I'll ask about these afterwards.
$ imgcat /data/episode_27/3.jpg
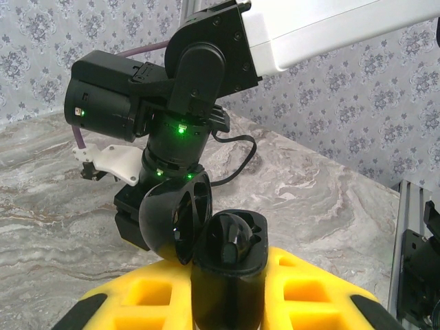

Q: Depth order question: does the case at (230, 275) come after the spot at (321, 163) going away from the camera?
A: nope
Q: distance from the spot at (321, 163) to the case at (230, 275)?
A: 63.9 cm
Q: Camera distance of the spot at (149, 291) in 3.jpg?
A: 6.8 cm
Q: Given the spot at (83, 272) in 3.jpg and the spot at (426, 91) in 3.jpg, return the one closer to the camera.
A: the spot at (83, 272) in 3.jpg
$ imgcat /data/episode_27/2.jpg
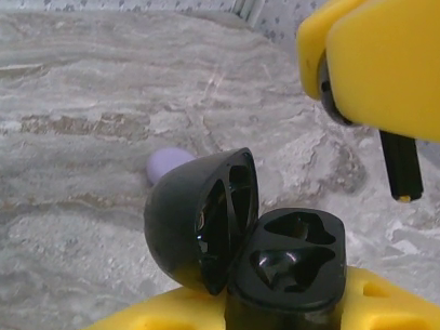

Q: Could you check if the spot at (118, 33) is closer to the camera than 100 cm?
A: yep
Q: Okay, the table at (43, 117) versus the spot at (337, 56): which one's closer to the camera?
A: the spot at (337, 56)
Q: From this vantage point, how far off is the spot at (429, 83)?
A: 5.3 cm
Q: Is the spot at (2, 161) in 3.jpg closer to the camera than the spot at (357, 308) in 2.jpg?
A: nope
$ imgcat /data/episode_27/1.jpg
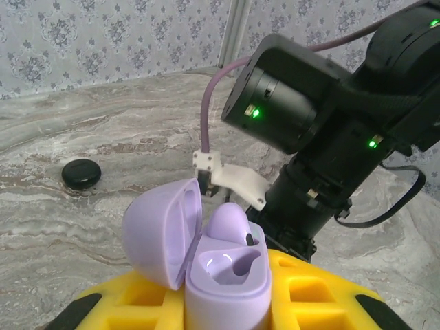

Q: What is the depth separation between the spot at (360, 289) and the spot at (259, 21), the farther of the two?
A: 71.0 cm
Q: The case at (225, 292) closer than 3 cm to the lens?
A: nope
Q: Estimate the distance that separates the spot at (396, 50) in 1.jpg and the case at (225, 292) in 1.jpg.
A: 17.7 cm
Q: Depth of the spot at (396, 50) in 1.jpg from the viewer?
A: 16.2 cm
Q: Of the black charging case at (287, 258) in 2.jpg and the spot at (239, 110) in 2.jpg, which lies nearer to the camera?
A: the black charging case at (287, 258) in 2.jpg
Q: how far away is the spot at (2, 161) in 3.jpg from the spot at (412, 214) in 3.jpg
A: 78.5 cm
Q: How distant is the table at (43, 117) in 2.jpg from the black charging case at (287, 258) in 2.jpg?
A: 37.8 cm
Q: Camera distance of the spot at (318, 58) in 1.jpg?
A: 18.7 cm
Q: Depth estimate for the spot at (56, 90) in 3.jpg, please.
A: 60.1 cm
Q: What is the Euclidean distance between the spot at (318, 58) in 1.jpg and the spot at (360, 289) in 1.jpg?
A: 16.6 cm
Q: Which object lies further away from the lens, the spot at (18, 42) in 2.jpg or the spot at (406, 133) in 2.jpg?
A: the spot at (18, 42) in 2.jpg
